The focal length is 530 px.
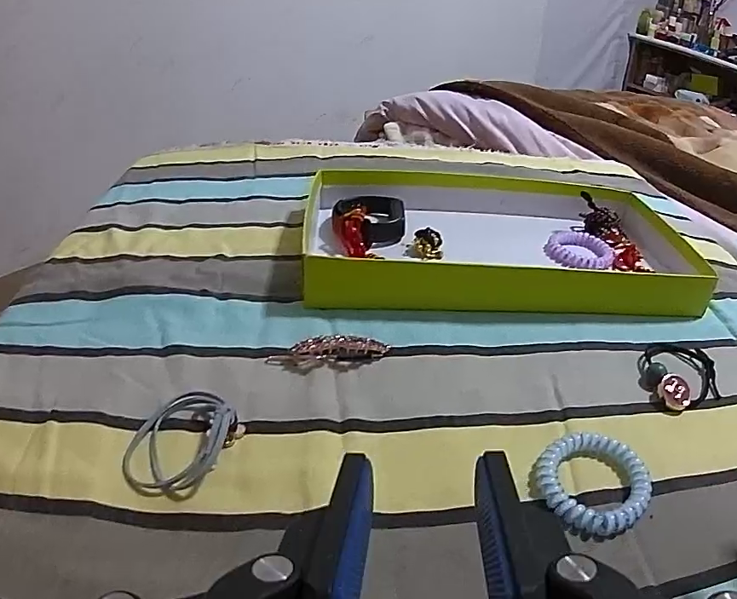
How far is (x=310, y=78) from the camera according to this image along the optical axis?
1404 millimetres

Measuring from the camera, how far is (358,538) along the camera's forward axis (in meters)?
0.092

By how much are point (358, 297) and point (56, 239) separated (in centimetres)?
122.9

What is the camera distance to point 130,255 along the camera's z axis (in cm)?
34.9

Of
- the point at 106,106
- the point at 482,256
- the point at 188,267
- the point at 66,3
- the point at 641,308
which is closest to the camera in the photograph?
the point at 641,308

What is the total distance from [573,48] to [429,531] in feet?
7.420

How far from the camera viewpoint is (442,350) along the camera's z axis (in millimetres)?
277

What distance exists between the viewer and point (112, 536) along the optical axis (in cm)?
17.0

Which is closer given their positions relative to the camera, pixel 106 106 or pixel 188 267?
pixel 188 267

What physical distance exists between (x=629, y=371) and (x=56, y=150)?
1312 millimetres

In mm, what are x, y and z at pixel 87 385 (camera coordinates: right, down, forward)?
(-146, 42, 240)

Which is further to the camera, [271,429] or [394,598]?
[271,429]

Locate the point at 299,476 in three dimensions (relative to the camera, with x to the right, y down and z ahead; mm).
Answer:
(-29, 72, 205)

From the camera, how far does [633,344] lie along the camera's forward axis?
289mm

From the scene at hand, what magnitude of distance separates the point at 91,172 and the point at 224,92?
404 millimetres

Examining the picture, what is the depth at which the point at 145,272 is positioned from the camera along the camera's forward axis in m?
0.330

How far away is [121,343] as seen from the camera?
10.60 inches

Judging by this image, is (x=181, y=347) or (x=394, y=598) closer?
(x=394, y=598)

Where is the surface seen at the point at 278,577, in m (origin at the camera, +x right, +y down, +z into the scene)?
(-0.015, 0.043, 0.073)

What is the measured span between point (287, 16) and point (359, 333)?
1.273m

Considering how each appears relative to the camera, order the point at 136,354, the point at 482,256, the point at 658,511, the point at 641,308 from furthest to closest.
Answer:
the point at 482,256
the point at 641,308
the point at 136,354
the point at 658,511

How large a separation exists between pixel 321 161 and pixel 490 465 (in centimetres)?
45.2

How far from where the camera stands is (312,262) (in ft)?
0.940
